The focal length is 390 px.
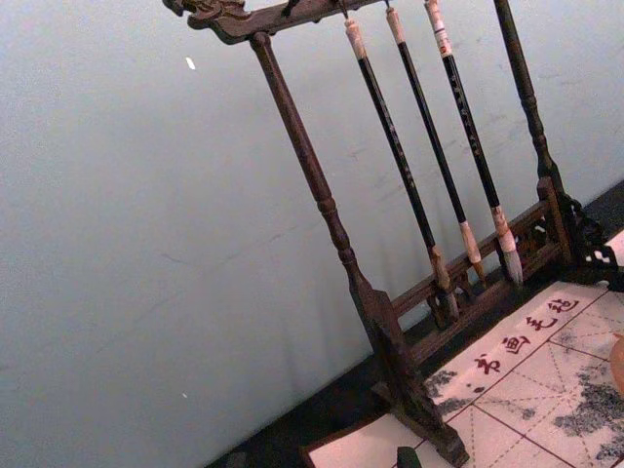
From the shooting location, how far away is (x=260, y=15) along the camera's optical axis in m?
0.225

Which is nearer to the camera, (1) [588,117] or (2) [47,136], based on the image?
(2) [47,136]

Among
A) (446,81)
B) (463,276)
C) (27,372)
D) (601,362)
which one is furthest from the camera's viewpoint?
(446,81)

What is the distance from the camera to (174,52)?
33.3 centimetres

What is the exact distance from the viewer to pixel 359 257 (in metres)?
0.430

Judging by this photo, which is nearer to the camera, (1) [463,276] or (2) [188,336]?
(1) [463,276]

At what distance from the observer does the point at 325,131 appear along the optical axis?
0.393 metres

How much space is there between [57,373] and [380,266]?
336 mm

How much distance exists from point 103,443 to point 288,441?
0.200 m

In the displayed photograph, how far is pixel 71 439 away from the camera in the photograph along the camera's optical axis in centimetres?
35.7

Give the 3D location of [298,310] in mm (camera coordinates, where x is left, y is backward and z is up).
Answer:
(16, -414, -89)

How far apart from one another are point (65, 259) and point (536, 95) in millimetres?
556

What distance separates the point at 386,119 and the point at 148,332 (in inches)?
11.41

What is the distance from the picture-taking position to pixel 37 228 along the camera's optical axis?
0.320m

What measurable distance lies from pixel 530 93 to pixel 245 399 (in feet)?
1.320

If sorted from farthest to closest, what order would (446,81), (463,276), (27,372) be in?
(446,81), (27,372), (463,276)

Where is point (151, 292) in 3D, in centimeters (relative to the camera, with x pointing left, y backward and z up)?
(15.3, -36.0, -6.1)

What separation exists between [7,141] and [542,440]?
0.424 meters

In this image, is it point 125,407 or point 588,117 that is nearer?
point 125,407

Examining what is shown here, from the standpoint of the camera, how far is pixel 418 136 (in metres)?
0.433

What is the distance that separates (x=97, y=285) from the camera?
34.3cm

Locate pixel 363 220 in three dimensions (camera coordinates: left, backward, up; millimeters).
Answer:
(-55, -426, 8)

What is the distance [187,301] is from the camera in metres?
0.373
